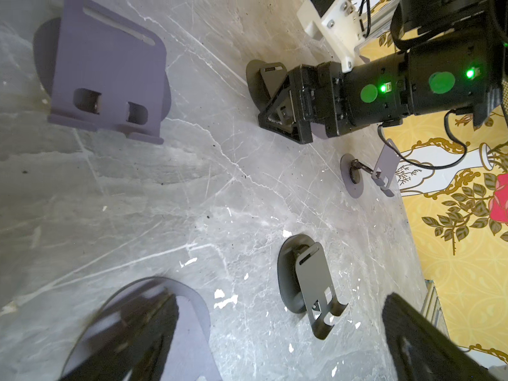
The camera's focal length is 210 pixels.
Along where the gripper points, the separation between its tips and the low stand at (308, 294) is 0.096 m.
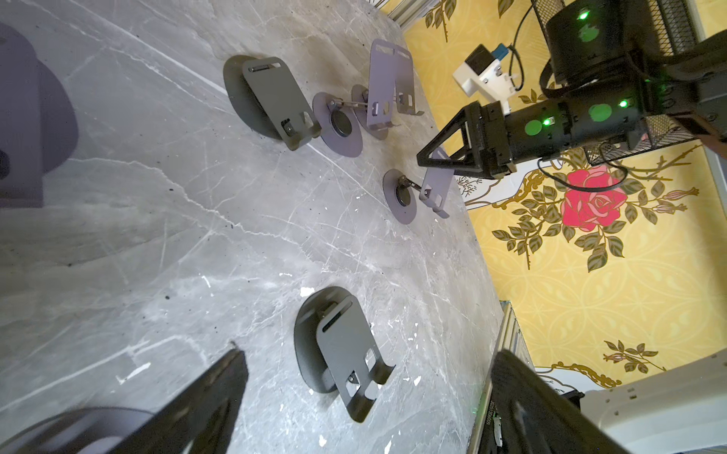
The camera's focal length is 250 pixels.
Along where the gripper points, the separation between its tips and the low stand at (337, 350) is 0.084 m.
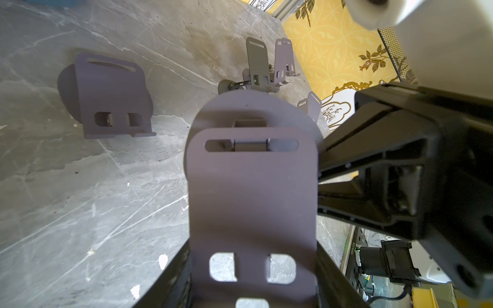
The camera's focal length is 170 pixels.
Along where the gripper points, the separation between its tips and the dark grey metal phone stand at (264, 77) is 0.264 m.
